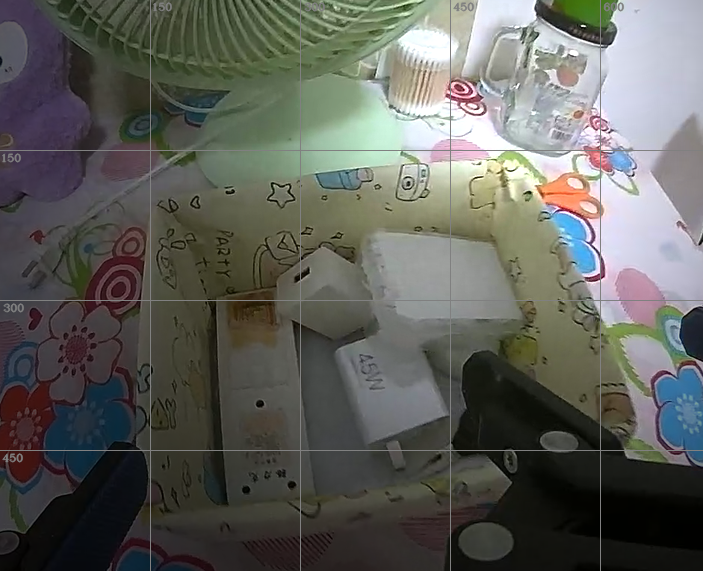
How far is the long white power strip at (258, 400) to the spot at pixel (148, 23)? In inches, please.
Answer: 7.7 inches.
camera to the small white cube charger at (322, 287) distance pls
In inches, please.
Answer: 9.2 inches.
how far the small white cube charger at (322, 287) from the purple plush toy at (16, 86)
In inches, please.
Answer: 11.3 inches.
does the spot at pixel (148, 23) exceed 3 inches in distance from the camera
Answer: Yes.
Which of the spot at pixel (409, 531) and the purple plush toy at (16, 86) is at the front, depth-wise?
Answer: The spot at pixel (409, 531).
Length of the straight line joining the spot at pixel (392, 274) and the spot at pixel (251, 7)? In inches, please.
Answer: 5.5 inches.
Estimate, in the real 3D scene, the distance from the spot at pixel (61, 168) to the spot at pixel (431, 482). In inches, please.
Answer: 14.4 inches.
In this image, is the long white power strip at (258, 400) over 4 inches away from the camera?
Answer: Yes.
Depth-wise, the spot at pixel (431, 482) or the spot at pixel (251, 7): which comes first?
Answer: The spot at pixel (431, 482).
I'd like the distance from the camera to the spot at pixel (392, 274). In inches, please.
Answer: 8.6 inches.
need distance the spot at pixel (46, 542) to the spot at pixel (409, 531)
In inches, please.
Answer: 7.9 inches.
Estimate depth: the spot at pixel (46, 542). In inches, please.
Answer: 2.5 inches.
